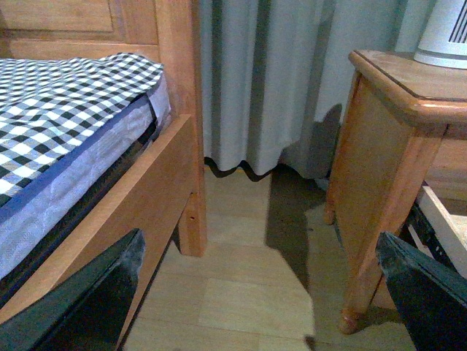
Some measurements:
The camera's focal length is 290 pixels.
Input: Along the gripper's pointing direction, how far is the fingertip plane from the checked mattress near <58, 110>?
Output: 20.3 cm
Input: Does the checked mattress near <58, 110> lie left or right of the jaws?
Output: left
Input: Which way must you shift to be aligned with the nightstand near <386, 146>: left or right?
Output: right
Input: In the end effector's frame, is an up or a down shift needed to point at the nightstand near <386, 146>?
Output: down
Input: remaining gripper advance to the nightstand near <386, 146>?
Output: 33.5 cm
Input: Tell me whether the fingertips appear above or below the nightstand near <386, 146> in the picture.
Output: below
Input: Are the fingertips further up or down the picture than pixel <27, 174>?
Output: down
